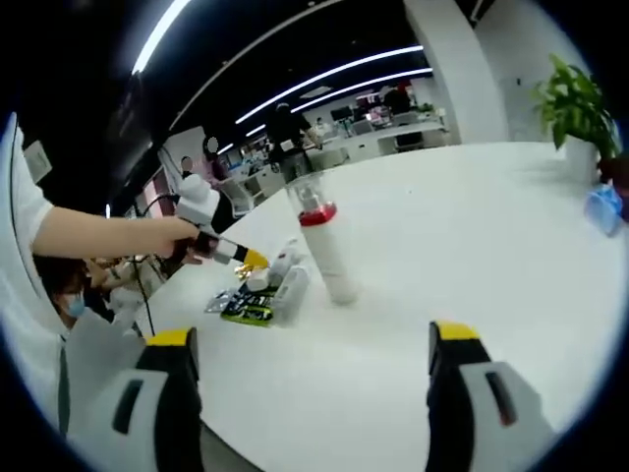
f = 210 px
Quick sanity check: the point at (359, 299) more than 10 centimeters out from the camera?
Yes.

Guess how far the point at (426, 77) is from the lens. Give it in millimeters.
3568 millimeters.

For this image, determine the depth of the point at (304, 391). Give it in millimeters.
164 millimeters.

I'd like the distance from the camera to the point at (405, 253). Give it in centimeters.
29.7 centimeters.

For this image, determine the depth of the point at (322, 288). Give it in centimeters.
30.2 centimeters.

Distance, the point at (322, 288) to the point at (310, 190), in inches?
6.2 inches.

